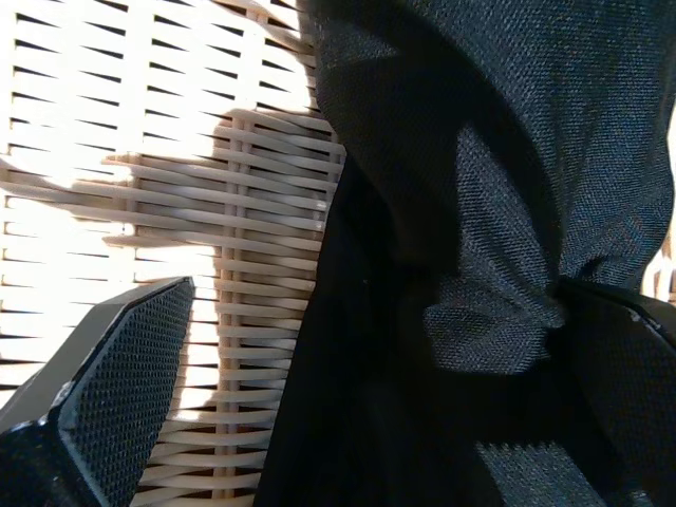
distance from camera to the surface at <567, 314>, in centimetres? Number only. 9.6
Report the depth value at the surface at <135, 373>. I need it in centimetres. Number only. 8.1
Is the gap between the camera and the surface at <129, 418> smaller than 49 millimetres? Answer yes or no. no
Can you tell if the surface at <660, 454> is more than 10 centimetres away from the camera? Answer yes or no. no
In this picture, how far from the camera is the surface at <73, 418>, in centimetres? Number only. 6.3
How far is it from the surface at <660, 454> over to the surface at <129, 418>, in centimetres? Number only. 9.7
